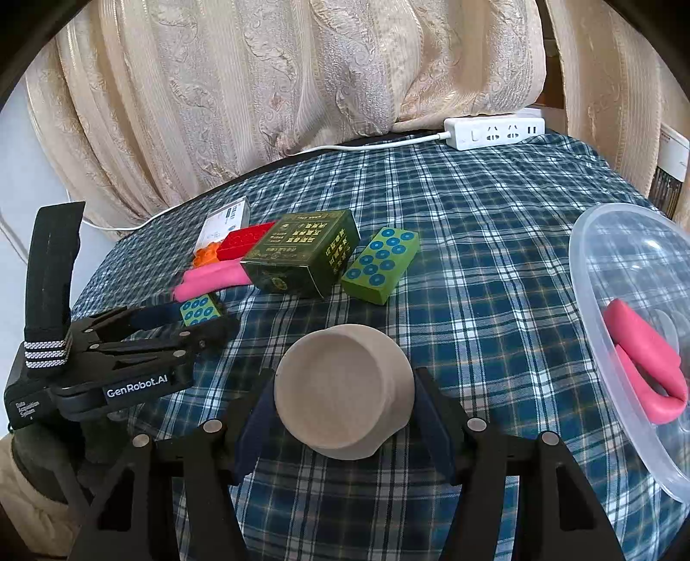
How far does pixel (278, 108) lie from the point of view of this shot in inches? Don't use digits.
=> fourteen inches
What's the distance from my viewpoint to pixel (557, 409) in inches? Don't use digits.
=> four inches
Hey, which is nearer the camera, pixel (472, 163) or pixel (370, 452)?
=> pixel (370, 452)
Camera-to-pixel (430, 512) range in inches? Don't use digits.
=> three inches
Could you estimate how far pixel (399, 378) is from the camera in inches? Don't use digits.
=> four inches
Compute the depth of pixel (442, 143) in camera coordinates. [inches] Don't use digits.
=> thirteen inches
